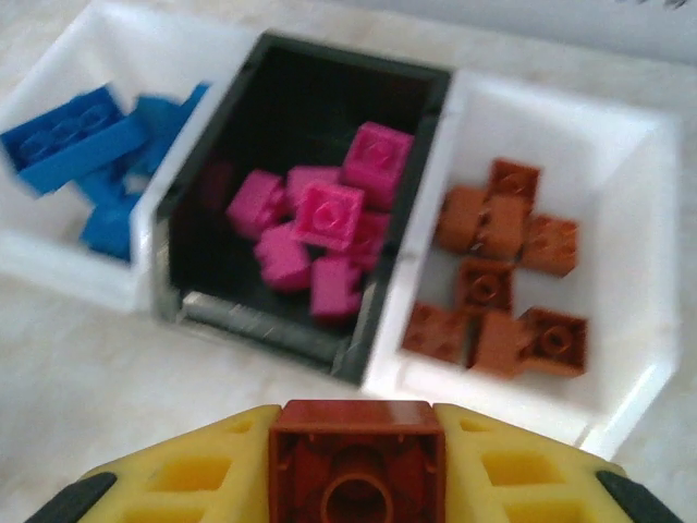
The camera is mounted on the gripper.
Would the blue brick at (85, 133) be cut away before the middle if you cropped the photo bit by bit from its left side?
(a) yes
(b) no

a

Suppose the robot is aiming for the magenta pink studded brick at (257, 207) but is positioned above the blue brick at (85, 133) by mistake. To fix this, should it move right or left?
(a) left
(b) right

b

Which would take less wrapping paper to cover completely, the black tray at (298, 100) or the magenta pink studded brick at (257, 207)?
(a) the magenta pink studded brick
(b) the black tray

a

In a smallest-to-largest lineup, would putting the black tray at (298, 100) before the magenta pink studded brick at (257, 207) be a mistake?
(a) no
(b) yes

b

